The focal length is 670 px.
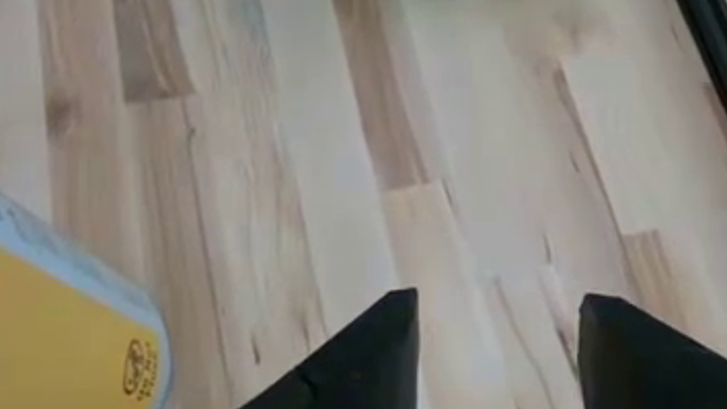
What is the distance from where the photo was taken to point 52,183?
0.387m

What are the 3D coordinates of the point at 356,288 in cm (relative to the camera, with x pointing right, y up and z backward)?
(-0.3, -4.6, -36.6)

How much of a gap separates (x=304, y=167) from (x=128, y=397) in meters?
0.154

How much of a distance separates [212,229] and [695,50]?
0.324 m

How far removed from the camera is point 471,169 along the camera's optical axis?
1.277 ft

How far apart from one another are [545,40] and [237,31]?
194 mm

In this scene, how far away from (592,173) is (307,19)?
0.201 m

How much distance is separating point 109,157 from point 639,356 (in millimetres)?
363

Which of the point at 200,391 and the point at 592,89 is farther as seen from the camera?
the point at 592,89

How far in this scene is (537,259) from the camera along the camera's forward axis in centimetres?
37.0

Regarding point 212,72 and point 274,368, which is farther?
point 212,72

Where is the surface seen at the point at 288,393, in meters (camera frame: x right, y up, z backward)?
(-0.008, -0.020, -0.071)

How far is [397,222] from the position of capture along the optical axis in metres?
0.379

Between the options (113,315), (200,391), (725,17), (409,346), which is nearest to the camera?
(409,346)

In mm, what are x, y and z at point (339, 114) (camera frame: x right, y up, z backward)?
(-13, 54, -401)

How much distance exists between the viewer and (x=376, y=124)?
15.71 inches

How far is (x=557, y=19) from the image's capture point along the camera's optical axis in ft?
1.389

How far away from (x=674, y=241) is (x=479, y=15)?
0.187m

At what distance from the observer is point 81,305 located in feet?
0.818

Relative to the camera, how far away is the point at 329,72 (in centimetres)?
41.0

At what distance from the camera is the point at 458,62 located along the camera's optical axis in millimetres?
413

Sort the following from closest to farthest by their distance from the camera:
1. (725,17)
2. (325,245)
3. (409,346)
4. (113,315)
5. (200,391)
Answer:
(409,346)
(113,315)
(200,391)
(325,245)
(725,17)

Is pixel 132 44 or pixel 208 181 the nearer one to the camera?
pixel 208 181
